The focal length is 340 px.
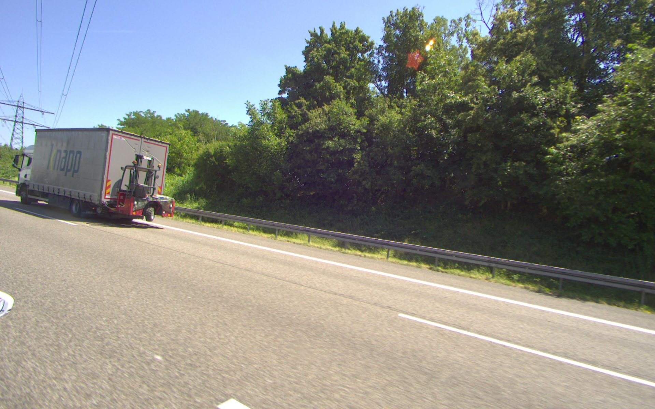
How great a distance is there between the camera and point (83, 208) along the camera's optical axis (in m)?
14.0

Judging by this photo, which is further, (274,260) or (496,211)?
(496,211)

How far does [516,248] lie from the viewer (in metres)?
15.2

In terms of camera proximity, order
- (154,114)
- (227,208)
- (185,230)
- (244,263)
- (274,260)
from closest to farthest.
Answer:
(244,263), (274,260), (185,230), (227,208), (154,114)

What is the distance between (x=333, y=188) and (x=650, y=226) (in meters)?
14.7

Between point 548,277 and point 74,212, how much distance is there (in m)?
21.4

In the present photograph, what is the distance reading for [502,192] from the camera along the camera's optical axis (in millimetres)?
16754

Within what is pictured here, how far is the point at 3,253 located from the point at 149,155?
7.52m

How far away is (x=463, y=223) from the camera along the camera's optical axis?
17.7 m

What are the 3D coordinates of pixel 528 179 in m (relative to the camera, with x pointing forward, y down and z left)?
(15.38, -1.51, -9.11)

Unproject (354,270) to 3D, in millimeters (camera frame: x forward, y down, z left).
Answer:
(9853, 1600, -739)

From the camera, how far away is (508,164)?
600 inches

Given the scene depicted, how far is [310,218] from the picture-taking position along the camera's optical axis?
69.1 feet

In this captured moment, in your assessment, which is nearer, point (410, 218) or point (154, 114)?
point (410, 218)

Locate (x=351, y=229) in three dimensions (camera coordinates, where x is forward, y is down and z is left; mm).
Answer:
(19148, 897, -1311)

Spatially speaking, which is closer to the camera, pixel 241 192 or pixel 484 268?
pixel 484 268

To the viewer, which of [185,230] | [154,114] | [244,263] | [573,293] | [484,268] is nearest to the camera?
[244,263]

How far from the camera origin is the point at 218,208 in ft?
79.2

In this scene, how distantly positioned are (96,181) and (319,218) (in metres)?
11.3

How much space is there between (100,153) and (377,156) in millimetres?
13706

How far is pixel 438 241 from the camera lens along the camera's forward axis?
16.9 m

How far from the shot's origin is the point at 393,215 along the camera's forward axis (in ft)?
64.8

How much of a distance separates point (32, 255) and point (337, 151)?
17717 mm
